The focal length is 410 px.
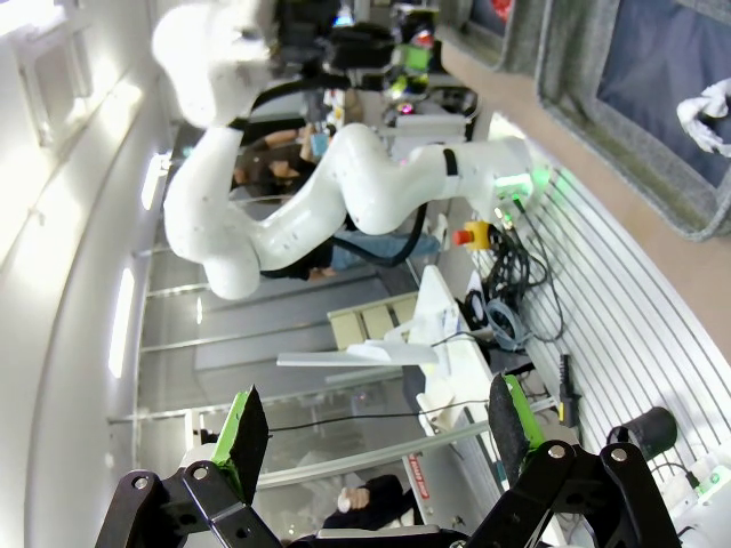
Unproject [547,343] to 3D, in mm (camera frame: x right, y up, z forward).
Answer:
(400, -117, 841)

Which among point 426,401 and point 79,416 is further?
point 79,416

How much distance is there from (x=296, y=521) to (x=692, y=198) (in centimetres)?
242.9

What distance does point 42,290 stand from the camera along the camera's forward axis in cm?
174.7

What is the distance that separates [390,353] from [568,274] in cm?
43.9

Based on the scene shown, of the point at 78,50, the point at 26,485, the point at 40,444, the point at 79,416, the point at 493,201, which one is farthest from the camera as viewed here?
the point at 78,50

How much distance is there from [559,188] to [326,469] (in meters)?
0.735

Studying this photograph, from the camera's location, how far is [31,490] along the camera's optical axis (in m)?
1.281

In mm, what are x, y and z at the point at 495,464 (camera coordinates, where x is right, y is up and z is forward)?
(316, -418, 905)

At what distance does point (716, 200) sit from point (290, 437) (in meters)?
2.831

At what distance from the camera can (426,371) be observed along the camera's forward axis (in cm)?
128.4

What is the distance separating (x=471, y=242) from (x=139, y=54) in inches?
173.36

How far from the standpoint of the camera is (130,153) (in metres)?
3.381

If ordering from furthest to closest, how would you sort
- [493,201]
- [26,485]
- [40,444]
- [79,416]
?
[79,416], [40,444], [26,485], [493,201]

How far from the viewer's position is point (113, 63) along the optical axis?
112.20 inches

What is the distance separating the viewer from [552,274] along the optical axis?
79.4 cm

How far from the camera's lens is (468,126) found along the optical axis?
2443 mm

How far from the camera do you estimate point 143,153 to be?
12.371 ft

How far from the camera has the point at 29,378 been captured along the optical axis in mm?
1499

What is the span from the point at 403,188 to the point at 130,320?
2995 mm

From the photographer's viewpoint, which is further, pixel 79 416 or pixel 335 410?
pixel 335 410

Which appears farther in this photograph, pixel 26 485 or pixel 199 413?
pixel 199 413

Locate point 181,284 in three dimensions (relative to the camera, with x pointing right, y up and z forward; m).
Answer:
(-1.636, 0.035, 3.552)
